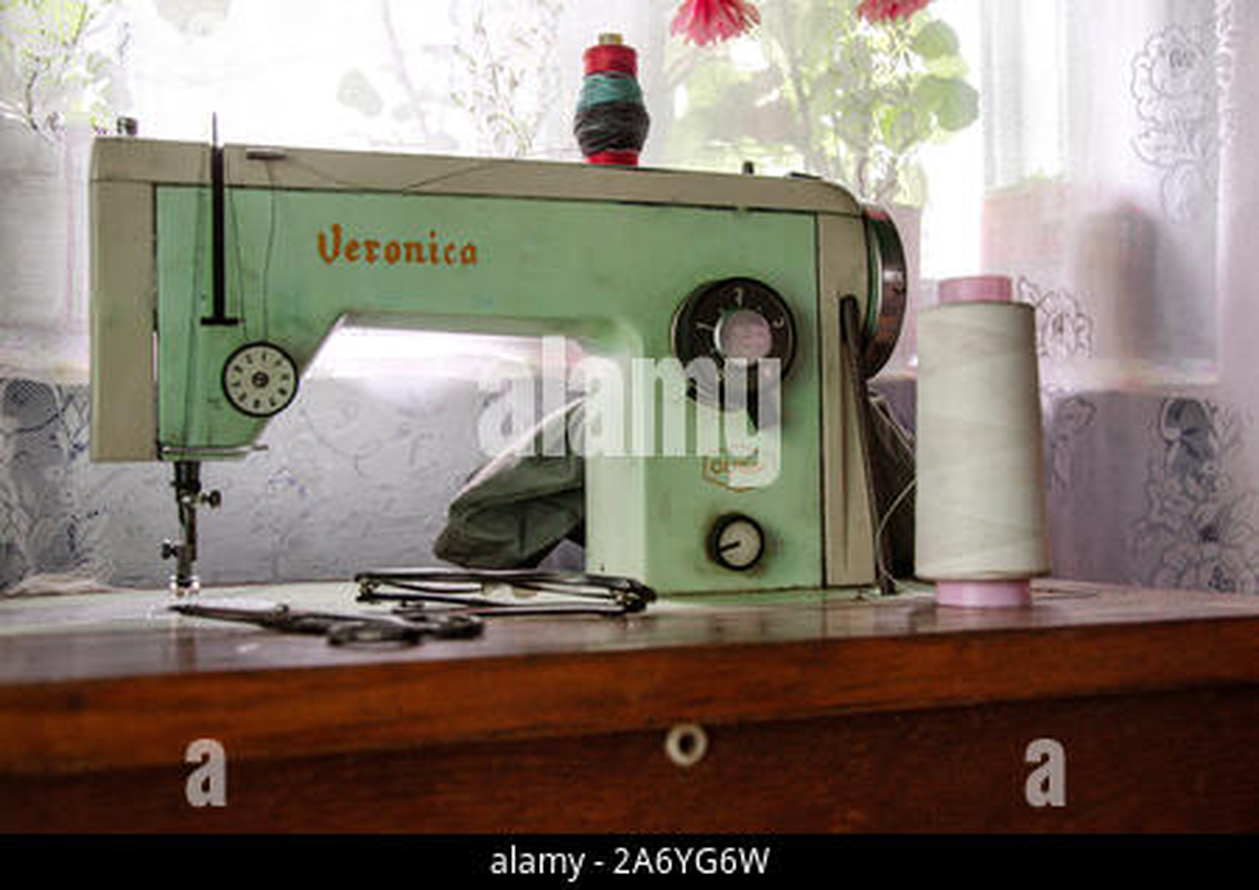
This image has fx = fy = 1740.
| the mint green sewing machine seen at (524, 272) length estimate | 0.40 m |
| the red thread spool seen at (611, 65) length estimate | 0.07 m |
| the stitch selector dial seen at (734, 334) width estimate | 0.06 m |
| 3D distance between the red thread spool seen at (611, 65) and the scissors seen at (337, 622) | 0.35 m |
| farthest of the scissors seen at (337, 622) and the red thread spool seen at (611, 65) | the red thread spool |
